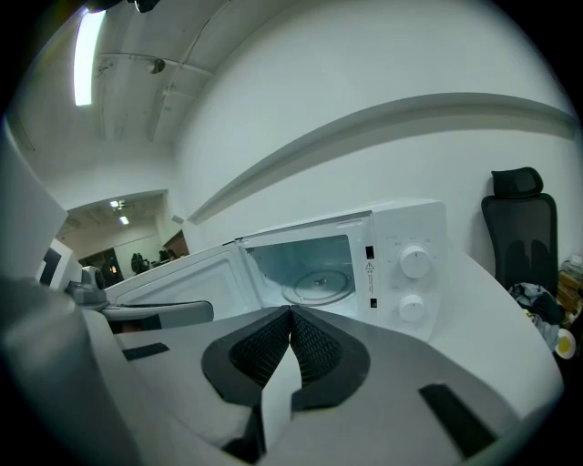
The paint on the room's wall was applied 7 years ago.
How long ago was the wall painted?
The wall was painted 7 years ago.
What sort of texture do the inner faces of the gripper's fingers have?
They have a bumpy, grid-like texture.
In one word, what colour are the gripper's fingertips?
Black
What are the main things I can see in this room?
There is a white microwave with its door open, a black office chair, a pile of items beside the chair and a long ceiling light.
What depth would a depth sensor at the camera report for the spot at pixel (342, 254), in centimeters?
51.1 cm
